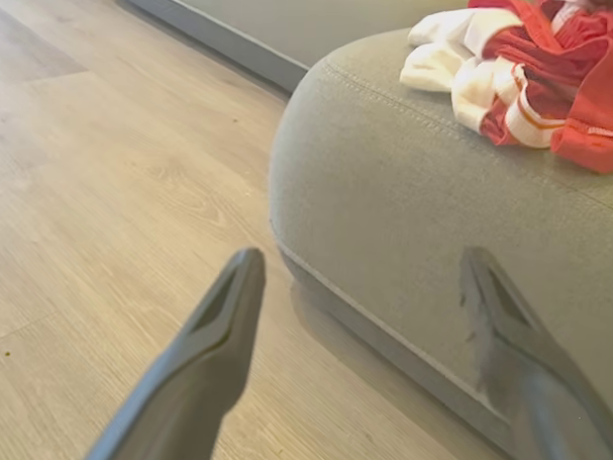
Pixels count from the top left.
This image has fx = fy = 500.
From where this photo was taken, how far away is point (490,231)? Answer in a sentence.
In this image, the depth of point (490,231) is roughly 38.9 cm.
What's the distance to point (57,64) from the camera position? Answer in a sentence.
Looking through the camera, point (57,64) is about 115.9 cm away.
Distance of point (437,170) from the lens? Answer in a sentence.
The estimated depth of point (437,170) from the camera is 40.9 cm.
